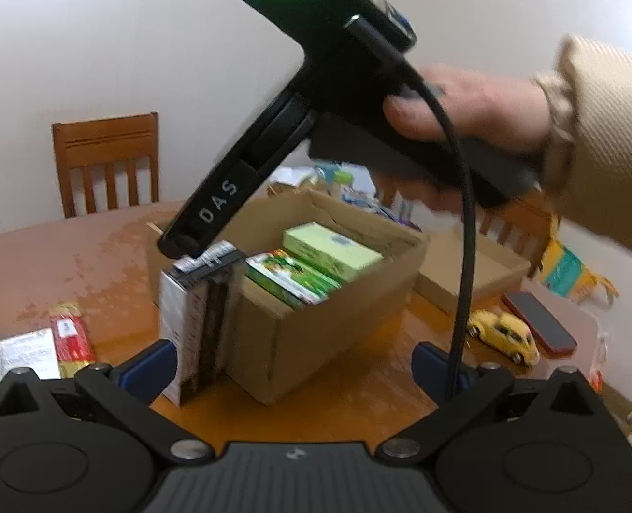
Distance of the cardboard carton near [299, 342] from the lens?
0.305 m
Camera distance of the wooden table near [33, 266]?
0.422 m
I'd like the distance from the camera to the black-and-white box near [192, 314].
0.231 m
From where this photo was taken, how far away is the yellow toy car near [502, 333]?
0.437 m
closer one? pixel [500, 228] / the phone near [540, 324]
the phone near [540, 324]
